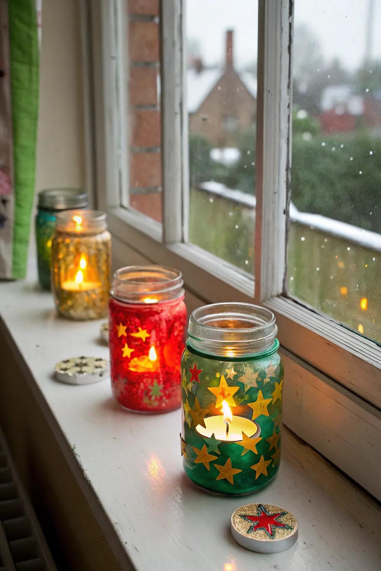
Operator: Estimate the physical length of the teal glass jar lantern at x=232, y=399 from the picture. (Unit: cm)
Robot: Roughly 13.7 cm
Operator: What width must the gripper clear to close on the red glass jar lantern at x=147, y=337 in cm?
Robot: Roughly 6.1 cm
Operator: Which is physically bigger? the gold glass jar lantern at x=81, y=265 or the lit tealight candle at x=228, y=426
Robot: The gold glass jar lantern
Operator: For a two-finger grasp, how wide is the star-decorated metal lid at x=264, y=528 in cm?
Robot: Roughly 4.5 cm
